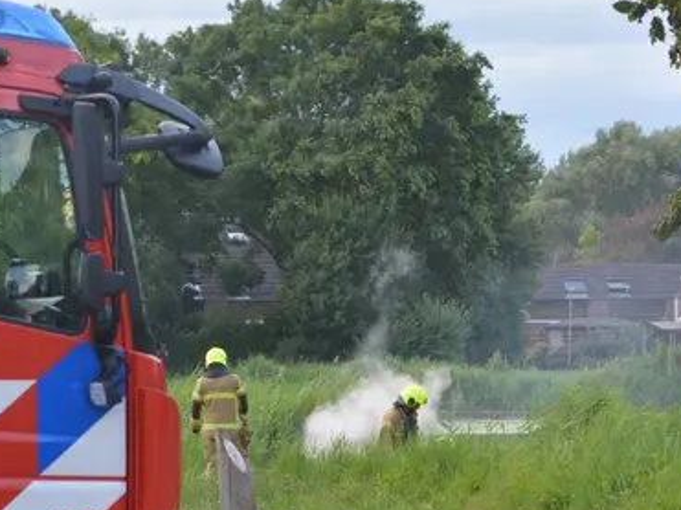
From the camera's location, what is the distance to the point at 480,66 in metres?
52.5

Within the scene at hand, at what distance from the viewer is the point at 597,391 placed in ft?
69.4

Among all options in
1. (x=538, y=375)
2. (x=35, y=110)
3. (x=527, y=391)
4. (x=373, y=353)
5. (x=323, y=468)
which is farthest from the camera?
(x=373, y=353)

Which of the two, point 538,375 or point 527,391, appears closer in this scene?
point 527,391

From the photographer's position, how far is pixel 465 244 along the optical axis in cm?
5279

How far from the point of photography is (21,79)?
640 centimetres

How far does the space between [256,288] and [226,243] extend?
1.65 metres

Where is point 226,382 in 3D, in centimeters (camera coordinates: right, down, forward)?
(-123, 138, 1953)

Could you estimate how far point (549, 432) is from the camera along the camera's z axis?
19949 mm

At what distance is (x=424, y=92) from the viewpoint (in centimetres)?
5084

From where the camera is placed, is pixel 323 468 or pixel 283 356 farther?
pixel 283 356

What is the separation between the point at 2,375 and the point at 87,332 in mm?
348

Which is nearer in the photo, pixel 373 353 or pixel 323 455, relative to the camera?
pixel 323 455

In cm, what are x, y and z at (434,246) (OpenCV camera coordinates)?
(273, -24, 5279)

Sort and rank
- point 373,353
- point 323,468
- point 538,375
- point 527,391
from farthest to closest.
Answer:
point 373,353, point 538,375, point 527,391, point 323,468

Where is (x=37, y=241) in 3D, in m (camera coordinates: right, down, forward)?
(-1.06, -0.05, 6.37)

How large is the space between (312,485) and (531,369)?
2253 centimetres

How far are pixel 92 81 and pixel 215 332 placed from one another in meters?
45.9

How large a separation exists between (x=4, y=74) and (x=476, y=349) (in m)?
50.5

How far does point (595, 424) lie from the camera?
64.3ft

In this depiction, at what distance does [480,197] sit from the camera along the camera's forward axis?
53.1m

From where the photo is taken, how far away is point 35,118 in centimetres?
638

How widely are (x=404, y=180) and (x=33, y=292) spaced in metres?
44.7
